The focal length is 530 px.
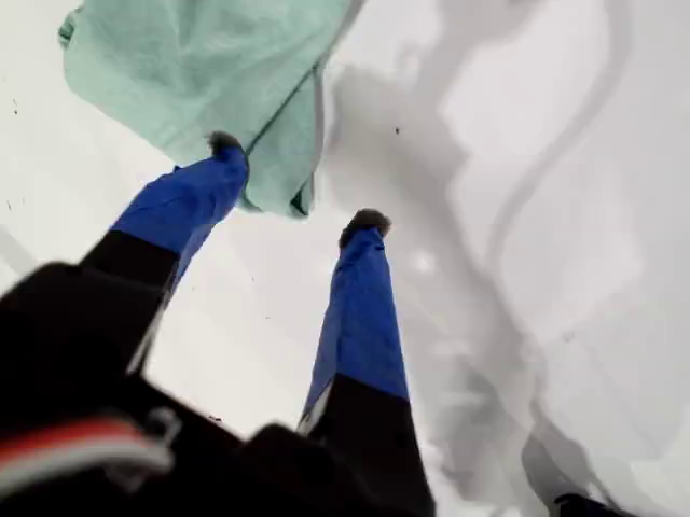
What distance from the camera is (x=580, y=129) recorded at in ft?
0.82

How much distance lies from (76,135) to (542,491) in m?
0.39

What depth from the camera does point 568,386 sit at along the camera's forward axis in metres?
0.29

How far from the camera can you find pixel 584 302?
27.3 cm

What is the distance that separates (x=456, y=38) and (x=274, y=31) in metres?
0.09

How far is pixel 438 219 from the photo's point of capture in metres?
0.29

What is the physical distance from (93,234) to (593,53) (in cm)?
35.2

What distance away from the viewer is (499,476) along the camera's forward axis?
0.32m

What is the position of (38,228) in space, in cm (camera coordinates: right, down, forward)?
(-24.3, -2.4, 42.8)

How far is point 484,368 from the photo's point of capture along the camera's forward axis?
306 millimetres

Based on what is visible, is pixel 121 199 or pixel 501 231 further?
pixel 121 199

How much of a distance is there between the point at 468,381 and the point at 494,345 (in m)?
0.03

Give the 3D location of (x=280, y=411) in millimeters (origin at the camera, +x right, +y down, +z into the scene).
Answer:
(-43, 108, 374)

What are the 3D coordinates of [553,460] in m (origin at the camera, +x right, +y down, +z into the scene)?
(0.120, 0.115, 0.303)

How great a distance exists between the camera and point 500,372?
0.30 meters

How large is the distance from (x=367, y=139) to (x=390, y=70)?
0.124ft

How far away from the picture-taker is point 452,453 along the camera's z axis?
0.33m

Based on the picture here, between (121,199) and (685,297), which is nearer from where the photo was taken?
(685,297)

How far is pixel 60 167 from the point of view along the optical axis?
15.70 inches

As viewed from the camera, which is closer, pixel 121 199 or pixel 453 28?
pixel 453 28

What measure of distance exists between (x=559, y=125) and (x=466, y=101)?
0.05 m
